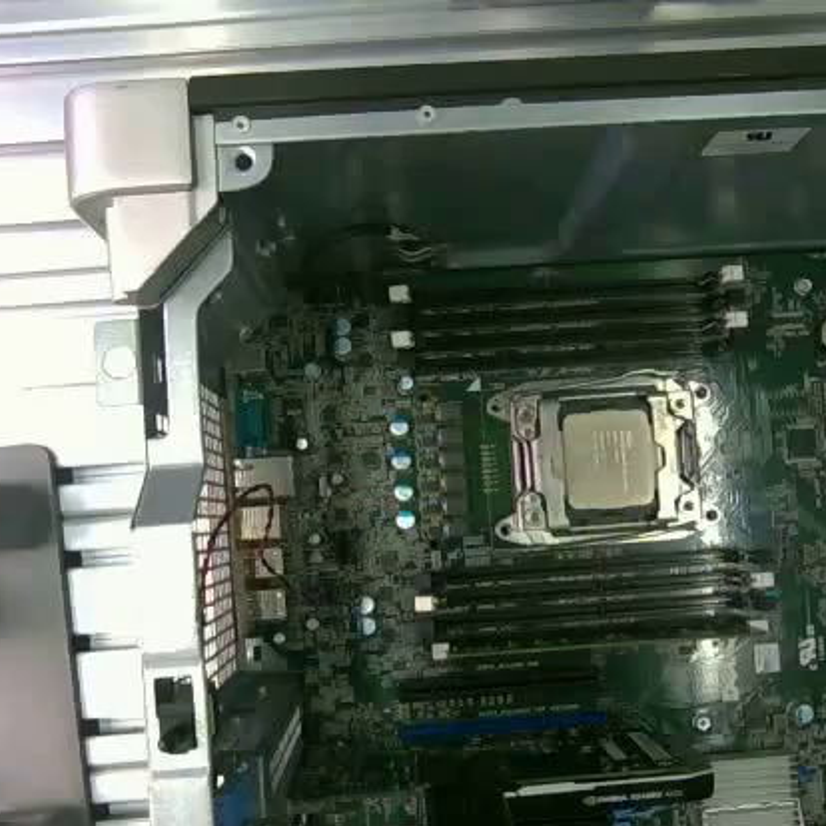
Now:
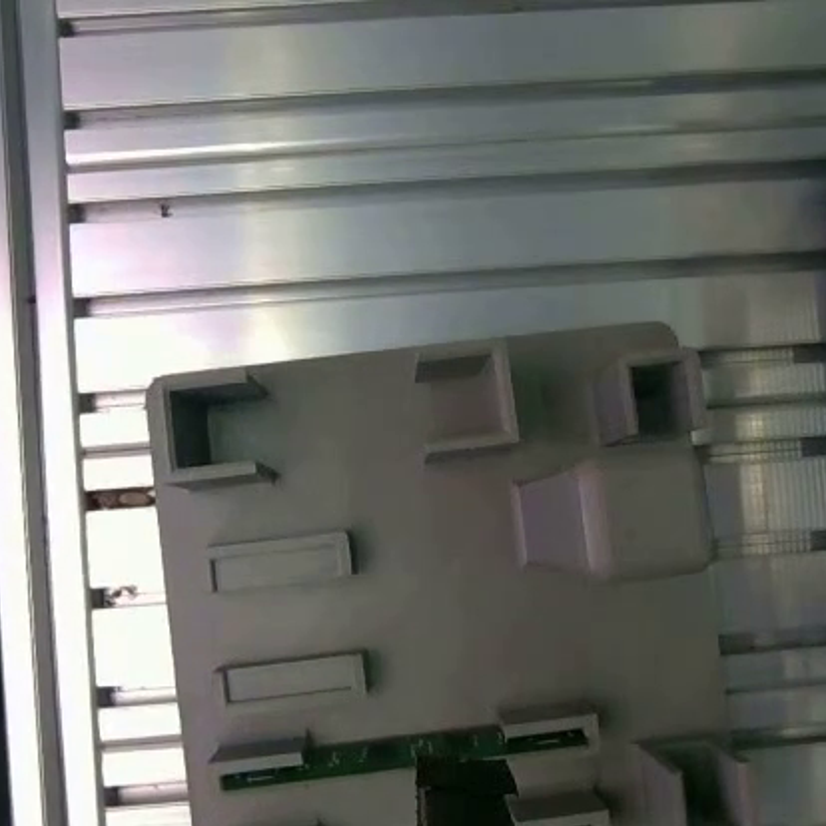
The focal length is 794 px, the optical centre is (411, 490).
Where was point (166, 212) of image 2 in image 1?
out of view
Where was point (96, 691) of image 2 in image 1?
out of view
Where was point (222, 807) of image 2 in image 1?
out of view
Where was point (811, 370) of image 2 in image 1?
hidden
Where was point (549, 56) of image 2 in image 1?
out of view
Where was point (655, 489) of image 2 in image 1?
out of view
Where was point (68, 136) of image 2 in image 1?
out of view
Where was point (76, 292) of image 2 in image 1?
out of view
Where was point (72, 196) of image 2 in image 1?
out of view
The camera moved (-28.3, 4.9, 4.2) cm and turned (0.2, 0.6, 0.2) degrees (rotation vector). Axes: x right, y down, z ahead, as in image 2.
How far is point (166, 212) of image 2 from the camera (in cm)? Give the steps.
In image 1: out of view, so can't triangulate
Depth ~ 32.8 cm
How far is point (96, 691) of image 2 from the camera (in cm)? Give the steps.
In image 1: out of view, so can't triangulate
Depth ~ 32.0 cm
